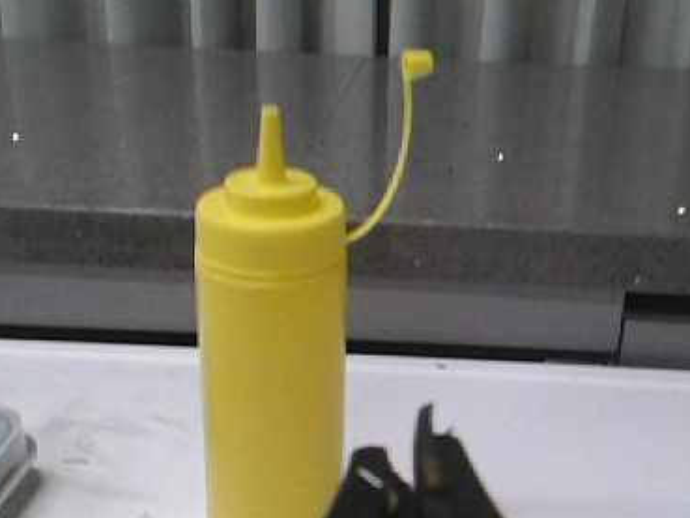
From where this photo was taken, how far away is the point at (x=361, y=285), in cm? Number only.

60.3

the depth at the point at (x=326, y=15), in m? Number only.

1.178

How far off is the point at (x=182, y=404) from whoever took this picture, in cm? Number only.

55.5

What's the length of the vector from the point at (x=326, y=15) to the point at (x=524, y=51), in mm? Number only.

256

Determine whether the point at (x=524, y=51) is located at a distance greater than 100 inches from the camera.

No.

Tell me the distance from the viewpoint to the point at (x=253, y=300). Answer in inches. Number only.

14.3

